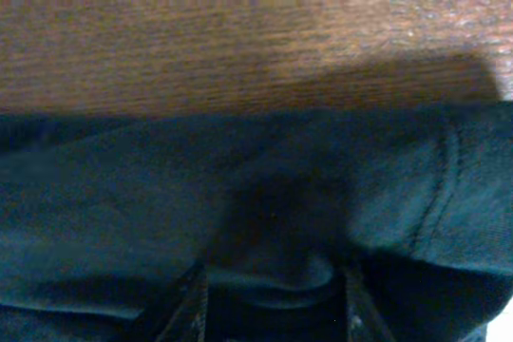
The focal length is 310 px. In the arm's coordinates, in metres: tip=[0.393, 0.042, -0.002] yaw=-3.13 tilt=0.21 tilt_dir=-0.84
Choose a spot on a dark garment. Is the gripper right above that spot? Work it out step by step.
Dark garment: pixel (423, 193)
Where the gripper would land: (266, 276)
Gap right in the image ≈ 0.042 m
Gap up in the image ≈ 0.032 m
Image right, in the arm's axes = (cos(yaw), sin(yaw)) = (cos(-3.13), sin(-3.13)) = (-1.000, -0.012)
Image up, in the arm's axes = (-sin(yaw), cos(yaw)) = (0.012, -1.000)
Move = gap right * image right + gap up * image up = 0.042 * (-1.000, -0.012) + 0.032 * (0.012, -1.000) = (-0.042, -0.033) m
Goal = tip + move = (0.393, 0.042) + (-0.042, -0.033) = (0.351, 0.009) m
Distance to move = sqrt((-0.042)^2 + (-0.033)^2) = 0.053 m
Lined up (within 0.02 m)? 0.053 >= 0.02, so no
